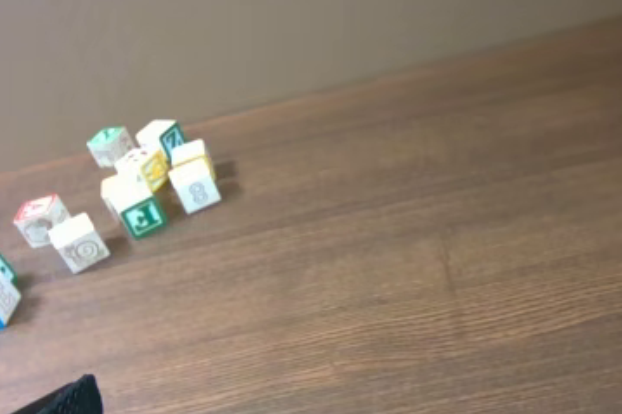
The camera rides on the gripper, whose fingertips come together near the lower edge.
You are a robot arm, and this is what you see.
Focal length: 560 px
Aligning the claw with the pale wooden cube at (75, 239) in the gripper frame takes 8.9 in left and 5.0 in down.
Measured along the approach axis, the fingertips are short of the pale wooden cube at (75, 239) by 11.8 in.
